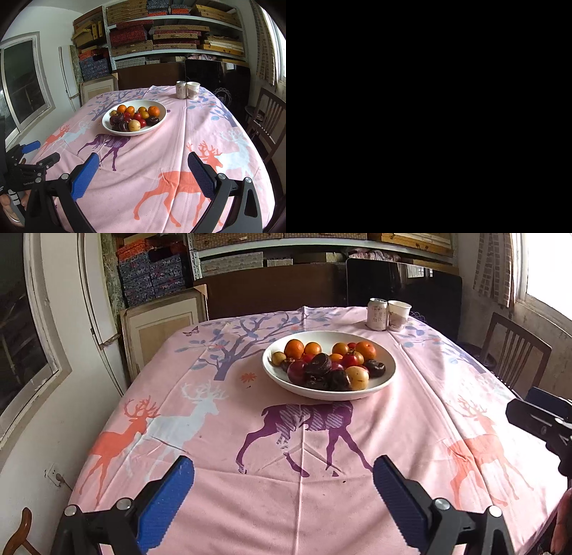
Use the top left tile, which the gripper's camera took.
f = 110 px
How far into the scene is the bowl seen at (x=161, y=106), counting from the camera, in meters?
0.461 m
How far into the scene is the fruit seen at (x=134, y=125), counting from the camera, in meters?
0.348 m
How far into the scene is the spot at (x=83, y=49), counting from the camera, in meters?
1.277 m
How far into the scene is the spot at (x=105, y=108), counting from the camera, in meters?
0.601 m
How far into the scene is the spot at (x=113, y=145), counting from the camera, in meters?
0.344 m
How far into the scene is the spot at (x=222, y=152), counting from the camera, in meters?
0.240 m
